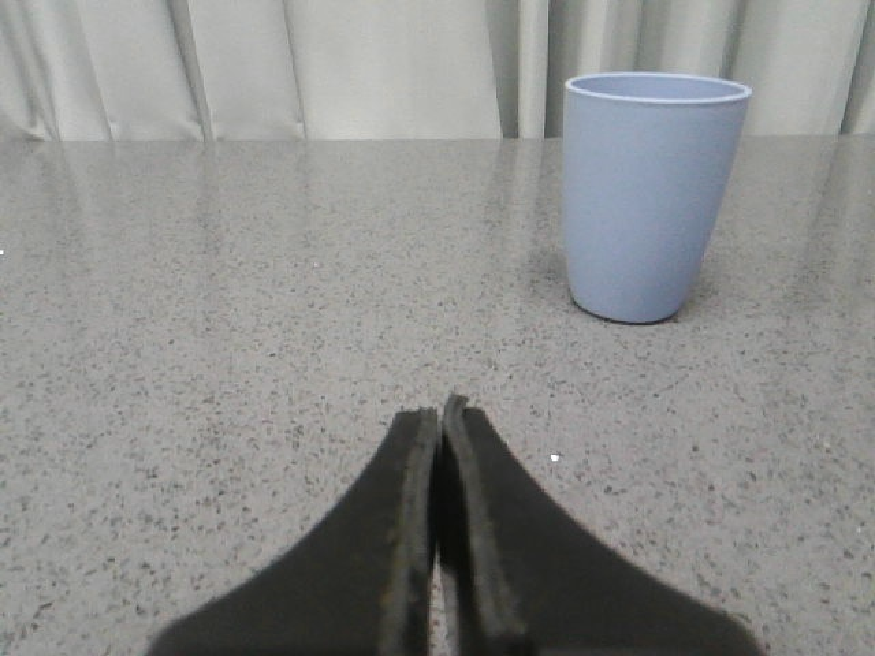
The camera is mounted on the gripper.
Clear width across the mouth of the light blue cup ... 7.4 cm
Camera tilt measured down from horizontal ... 29 deg
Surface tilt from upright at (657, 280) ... 9 deg
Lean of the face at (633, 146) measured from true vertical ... 9 deg
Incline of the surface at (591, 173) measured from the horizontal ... 80 deg
